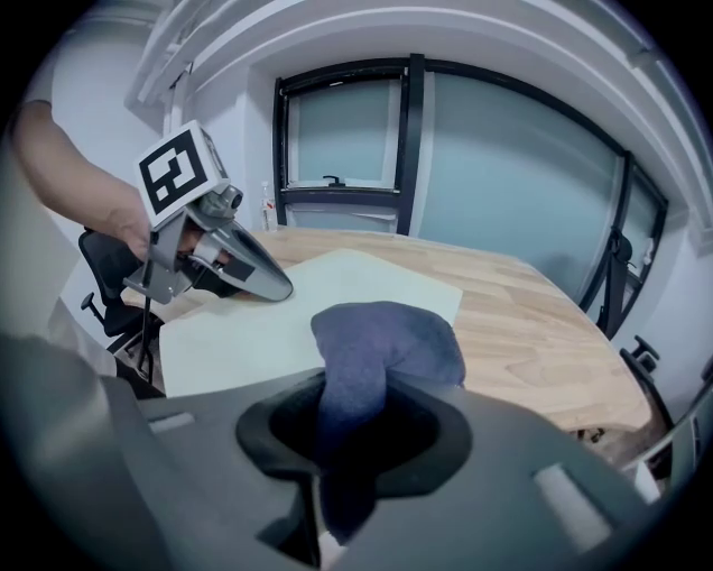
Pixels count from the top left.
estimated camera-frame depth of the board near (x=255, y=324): 15.6 cm
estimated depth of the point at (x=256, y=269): 14.8 cm
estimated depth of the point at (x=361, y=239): 64.2 cm
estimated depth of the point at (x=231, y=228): 15.0 cm
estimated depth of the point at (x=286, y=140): 94.7 cm
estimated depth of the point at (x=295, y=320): 16.5 cm
